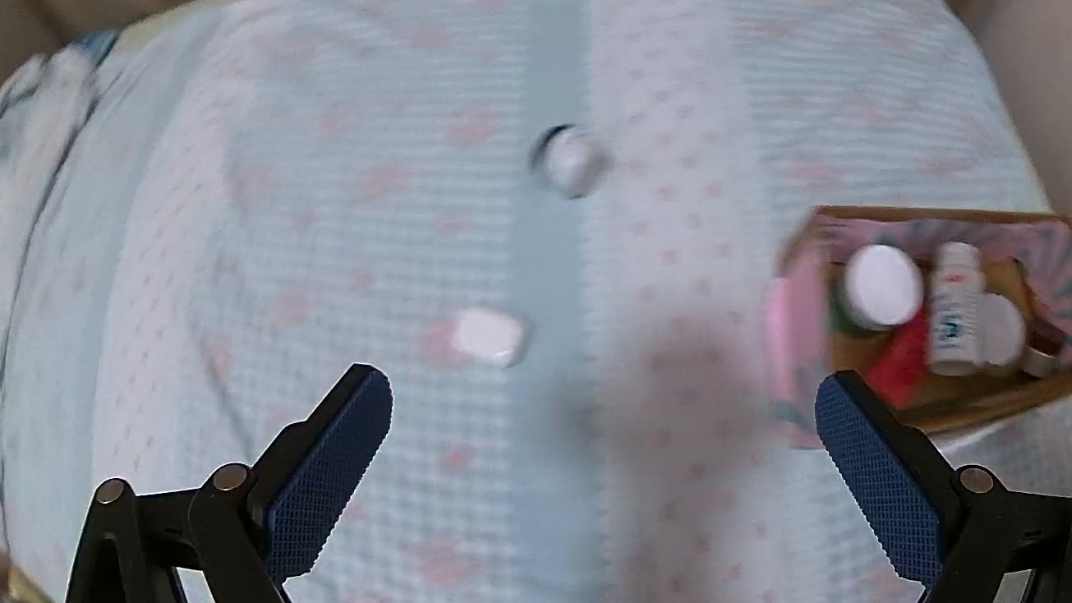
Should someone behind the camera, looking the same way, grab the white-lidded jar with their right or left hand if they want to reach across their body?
Left.
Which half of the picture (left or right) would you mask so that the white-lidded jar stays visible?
Left.
